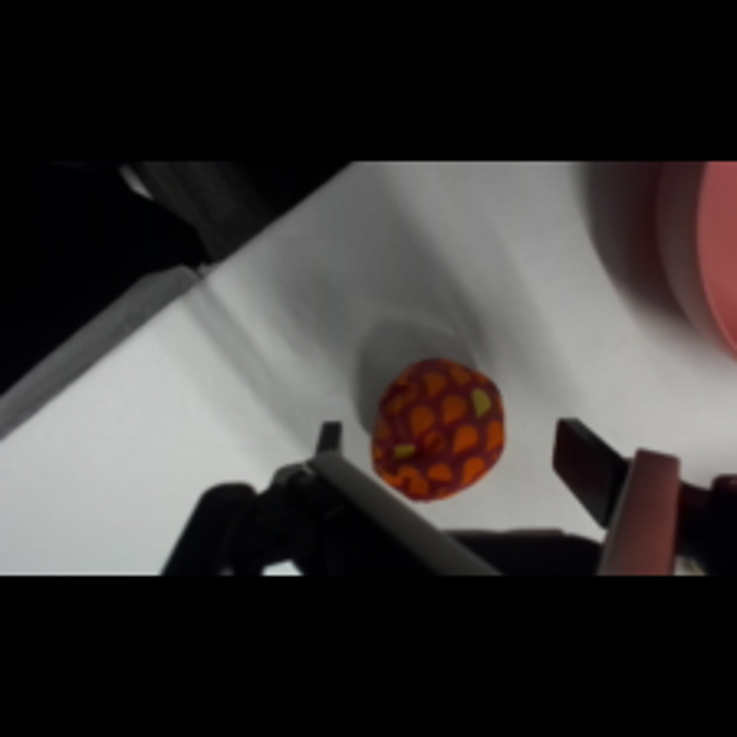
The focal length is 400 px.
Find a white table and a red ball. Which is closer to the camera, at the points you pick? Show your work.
White table: pixel (248, 380), depth ≈ 22.3 cm
Red ball: pixel (439, 429), depth ≈ 17.4 cm
Compare the depths: 17.4 < 22.3
Closer: red ball
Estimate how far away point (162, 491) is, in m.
0.249
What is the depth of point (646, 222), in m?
0.188
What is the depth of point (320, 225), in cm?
19.6
